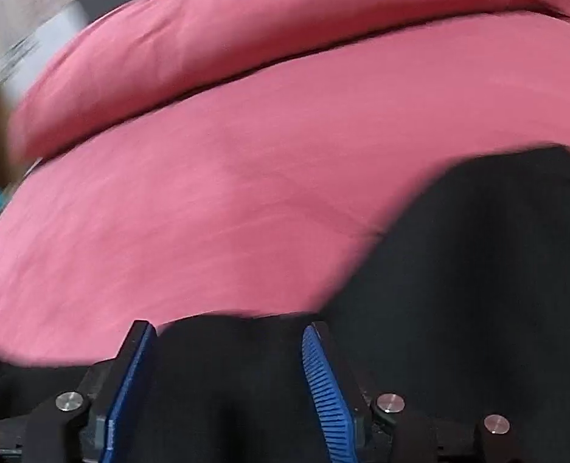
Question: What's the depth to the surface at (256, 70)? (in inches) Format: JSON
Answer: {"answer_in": 24.7}

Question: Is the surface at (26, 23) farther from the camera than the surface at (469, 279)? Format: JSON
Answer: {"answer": true}

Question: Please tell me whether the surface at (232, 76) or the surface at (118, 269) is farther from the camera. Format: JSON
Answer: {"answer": "surface at (232, 76)"}

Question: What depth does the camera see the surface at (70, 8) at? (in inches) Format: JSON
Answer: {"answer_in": 54.0}

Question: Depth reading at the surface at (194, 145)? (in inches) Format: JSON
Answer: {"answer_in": 18.2}

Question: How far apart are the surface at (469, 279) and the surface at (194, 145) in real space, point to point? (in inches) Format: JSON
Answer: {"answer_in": 14.6}

